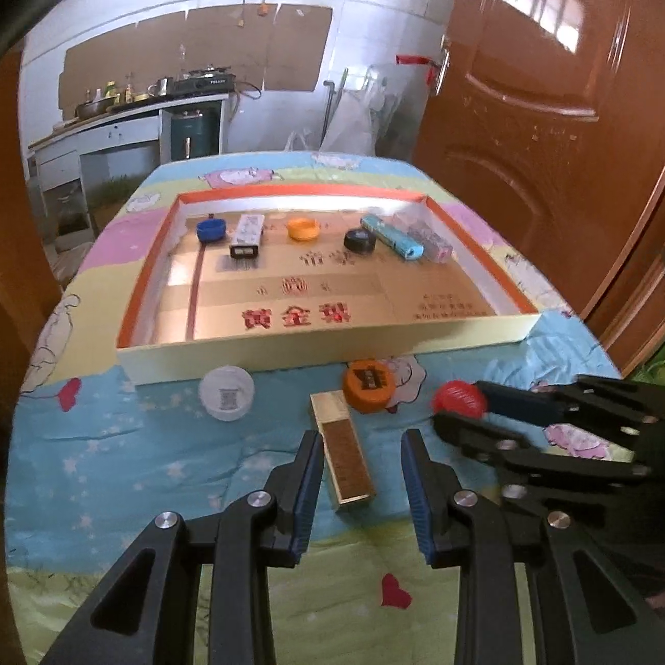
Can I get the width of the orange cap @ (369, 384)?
3.0 centimeters

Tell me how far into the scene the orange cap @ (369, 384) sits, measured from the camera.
17.6 centimeters

